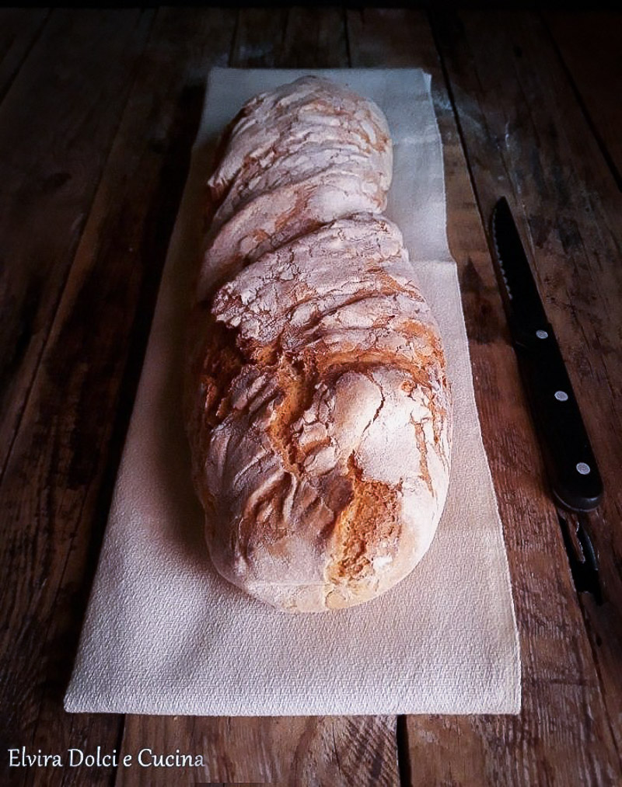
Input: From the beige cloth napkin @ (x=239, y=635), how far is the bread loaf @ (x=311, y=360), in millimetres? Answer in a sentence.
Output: The segment joining the beige cloth napkin @ (x=239, y=635) and the bread loaf @ (x=311, y=360) has a length of 171mm.
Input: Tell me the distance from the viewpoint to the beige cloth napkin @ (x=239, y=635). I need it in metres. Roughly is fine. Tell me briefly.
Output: The beige cloth napkin @ (x=239, y=635) is at a depth of 0.62m.
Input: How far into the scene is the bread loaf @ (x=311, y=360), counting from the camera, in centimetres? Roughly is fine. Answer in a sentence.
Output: In this image, the depth of the bread loaf @ (x=311, y=360) is roughly 63cm.
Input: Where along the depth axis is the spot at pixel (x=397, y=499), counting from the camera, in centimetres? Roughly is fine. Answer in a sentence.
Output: The camera is separated from the spot at pixel (x=397, y=499) by 59cm.
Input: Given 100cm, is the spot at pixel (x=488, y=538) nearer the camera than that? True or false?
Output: True.
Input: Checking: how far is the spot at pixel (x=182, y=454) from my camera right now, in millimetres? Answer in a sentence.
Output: The z-distance from the camera to the spot at pixel (x=182, y=454) is 699mm.
